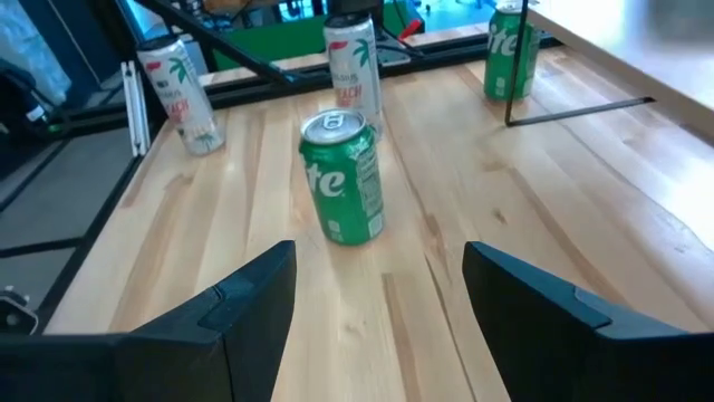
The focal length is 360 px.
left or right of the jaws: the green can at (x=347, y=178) Going by the photo, left.
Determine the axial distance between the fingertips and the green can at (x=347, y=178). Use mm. Approx. 186 mm.
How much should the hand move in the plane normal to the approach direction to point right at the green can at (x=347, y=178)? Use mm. The gripper should go 18 mm left and 32 mm down.
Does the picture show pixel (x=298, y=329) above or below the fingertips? In the picture, pixel (x=298, y=329) is below the fingertips.
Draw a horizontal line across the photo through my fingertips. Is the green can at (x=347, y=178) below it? No.
